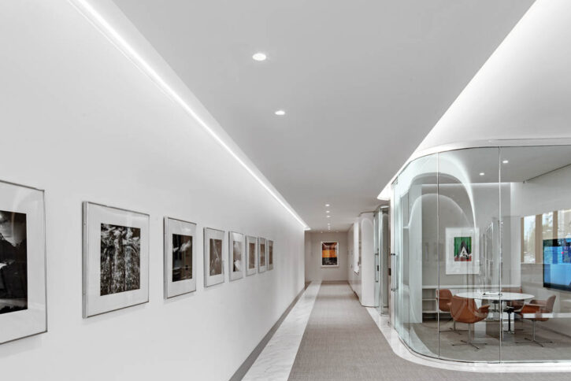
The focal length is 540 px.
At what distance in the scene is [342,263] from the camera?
30816 millimetres

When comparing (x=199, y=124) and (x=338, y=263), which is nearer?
(x=199, y=124)

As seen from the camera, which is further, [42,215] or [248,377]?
[248,377]

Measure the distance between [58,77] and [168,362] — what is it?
2.38 metres

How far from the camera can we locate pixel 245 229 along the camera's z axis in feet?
25.8

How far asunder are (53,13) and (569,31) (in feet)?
12.0

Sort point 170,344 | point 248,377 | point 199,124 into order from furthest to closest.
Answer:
1. point 248,377
2. point 199,124
3. point 170,344

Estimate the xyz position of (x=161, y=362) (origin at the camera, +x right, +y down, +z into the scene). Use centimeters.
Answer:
(-89, 123, 382)

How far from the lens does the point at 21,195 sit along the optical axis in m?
2.09

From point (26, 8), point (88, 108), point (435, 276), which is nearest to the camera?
point (26, 8)

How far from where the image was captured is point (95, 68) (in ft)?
9.44

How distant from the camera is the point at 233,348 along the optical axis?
654 cm

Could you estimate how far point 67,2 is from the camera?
8.51 feet

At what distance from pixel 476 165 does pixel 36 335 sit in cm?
709

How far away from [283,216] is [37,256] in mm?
12172

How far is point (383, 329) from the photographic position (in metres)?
11.4

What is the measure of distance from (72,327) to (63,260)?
0.33 meters

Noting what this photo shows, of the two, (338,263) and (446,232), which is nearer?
(446,232)

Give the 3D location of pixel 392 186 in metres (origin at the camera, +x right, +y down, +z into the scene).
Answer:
(2.15, -0.09, 11.13)

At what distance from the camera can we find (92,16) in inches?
111

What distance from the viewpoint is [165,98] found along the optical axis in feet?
13.5

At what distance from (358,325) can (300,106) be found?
8323mm

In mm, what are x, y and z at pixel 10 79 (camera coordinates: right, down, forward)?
(-1085, -440, 2076)
